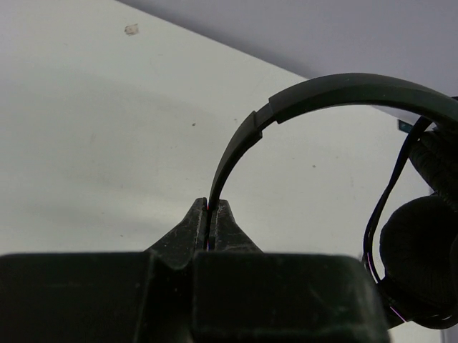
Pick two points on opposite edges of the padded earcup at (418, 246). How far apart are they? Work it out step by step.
Real size ≈ 5.8 cm
Edge pixels: (417, 298), (420, 198)
Apparent size = √((420 − 417)² + (298 − 198)²) = 100 px
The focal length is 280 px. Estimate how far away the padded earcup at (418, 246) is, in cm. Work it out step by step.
Distance from the camera = focal length × real size / apparent size = 280 × 5.8 / 100 = 16.2 cm
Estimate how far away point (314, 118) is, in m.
0.664
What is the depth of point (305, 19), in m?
0.537
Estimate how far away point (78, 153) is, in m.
0.458
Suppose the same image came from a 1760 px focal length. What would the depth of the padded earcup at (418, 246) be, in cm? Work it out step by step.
Distance from the camera = focal length × real size / apparent size = 1760 × 5.8 / 100 = 102.1 cm
